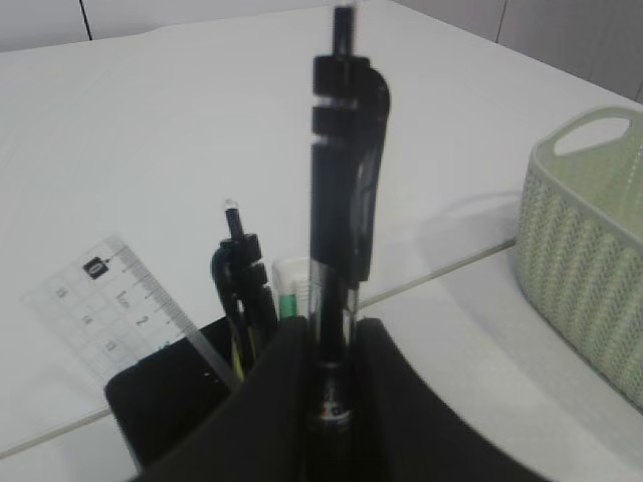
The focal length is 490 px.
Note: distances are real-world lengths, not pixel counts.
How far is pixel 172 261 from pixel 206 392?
0.202 m

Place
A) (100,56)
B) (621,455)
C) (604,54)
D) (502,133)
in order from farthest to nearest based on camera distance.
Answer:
1. (604,54)
2. (100,56)
3. (502,133)
4. (621,455)

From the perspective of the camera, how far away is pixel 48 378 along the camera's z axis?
25.8 centimetres

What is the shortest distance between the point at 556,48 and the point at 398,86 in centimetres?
76.1

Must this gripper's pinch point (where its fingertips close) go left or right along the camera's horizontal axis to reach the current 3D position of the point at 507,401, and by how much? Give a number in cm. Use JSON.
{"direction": "right", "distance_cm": 9.3}

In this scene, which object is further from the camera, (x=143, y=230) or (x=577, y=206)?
(x=143, y=230)

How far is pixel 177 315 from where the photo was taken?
14.7 cm

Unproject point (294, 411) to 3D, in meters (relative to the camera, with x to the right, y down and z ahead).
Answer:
(-0.005, 0.031, 0.084)

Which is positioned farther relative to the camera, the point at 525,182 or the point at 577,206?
the point at 525,182

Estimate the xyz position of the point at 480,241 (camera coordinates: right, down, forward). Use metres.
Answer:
(0.113, 0.012, 0.355)

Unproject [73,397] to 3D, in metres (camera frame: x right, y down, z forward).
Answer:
(-0.125, 0.087, 0.250)

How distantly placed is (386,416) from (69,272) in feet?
0.322

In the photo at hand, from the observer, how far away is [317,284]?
0.103 m

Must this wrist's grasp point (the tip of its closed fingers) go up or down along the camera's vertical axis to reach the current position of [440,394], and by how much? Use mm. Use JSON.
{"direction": "down", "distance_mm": 57}

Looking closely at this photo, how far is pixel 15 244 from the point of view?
34.0 cm

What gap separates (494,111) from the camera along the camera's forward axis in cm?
52.4

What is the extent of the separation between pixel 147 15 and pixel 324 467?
2.414ft

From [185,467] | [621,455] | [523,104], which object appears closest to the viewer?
[185,467]

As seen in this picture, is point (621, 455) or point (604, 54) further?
point (604, 54)

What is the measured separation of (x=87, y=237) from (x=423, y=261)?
234mm

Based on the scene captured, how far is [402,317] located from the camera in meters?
0.297

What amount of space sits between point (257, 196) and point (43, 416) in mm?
207

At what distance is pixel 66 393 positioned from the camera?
0.252 meters

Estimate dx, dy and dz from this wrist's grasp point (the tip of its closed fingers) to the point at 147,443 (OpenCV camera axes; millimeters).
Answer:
(-48, 25, 8)

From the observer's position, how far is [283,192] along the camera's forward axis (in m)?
0.398

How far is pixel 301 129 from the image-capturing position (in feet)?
1.589

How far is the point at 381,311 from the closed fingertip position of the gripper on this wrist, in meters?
0.184
